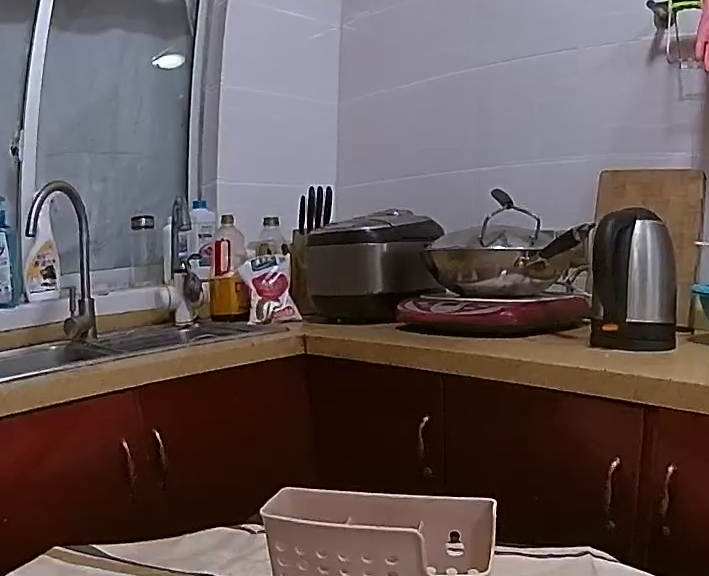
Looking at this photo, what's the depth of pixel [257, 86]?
Approximately 183.1 centimeters.
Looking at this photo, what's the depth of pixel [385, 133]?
Approximately 187.1 centimeters.
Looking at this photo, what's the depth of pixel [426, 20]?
Approximately 173.9 centimeters.
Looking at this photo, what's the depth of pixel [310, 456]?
Approximately 124.9 centimeters.
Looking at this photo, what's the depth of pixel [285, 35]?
Approximately 188.7 centimeters.
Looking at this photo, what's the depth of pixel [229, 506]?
Approximately 110.9 centimeters.
